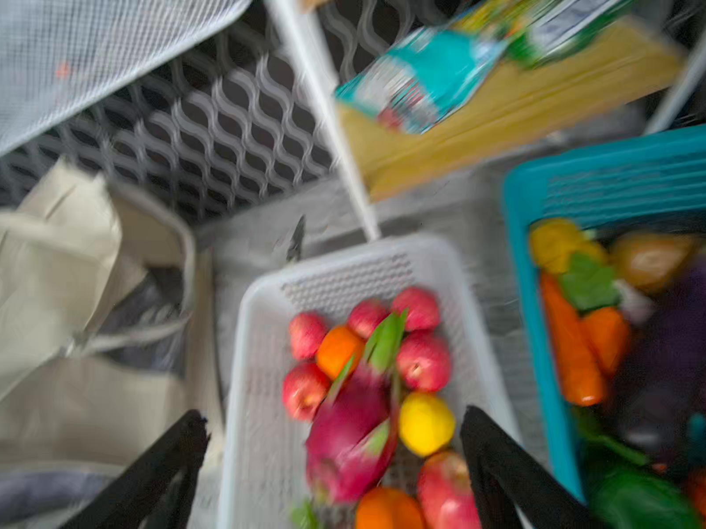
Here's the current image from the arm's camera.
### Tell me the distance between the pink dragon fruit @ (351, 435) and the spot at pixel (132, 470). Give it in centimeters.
approximately 24.0 cm

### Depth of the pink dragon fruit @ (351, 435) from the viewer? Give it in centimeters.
approximately 27.7 cm

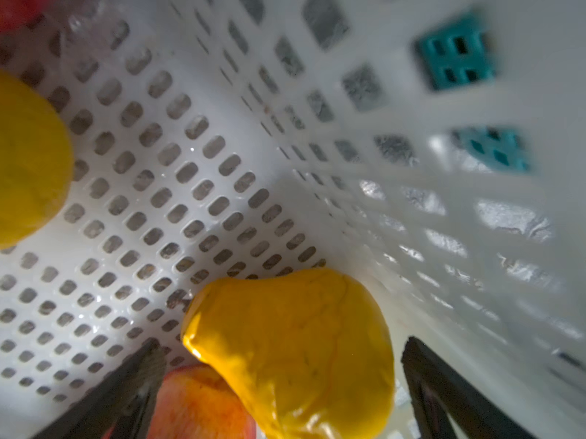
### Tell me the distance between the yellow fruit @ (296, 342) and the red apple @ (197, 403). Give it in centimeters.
approximately 5.8 cm

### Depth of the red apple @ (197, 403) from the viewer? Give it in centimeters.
approximately 10.5 cm

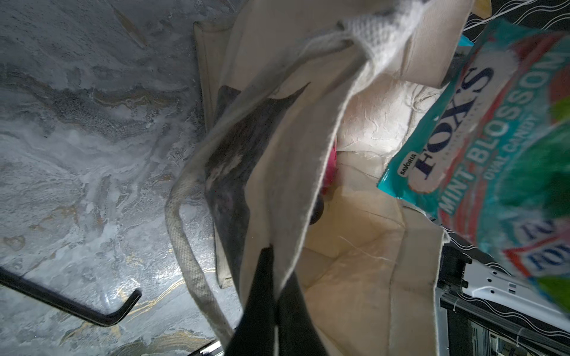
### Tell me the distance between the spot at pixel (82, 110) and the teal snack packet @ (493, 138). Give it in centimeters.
approximately 35.9 cm

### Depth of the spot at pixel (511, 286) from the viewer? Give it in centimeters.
approximately 37.1 cm

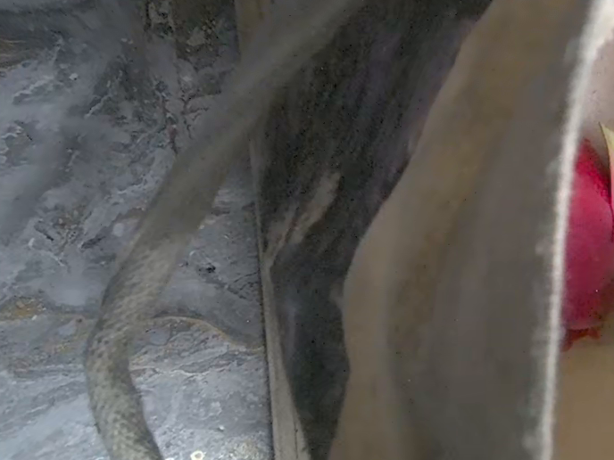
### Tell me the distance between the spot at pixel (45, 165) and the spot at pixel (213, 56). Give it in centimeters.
approximately 8.0 cm

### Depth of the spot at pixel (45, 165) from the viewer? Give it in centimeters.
approximately 27.2 cm

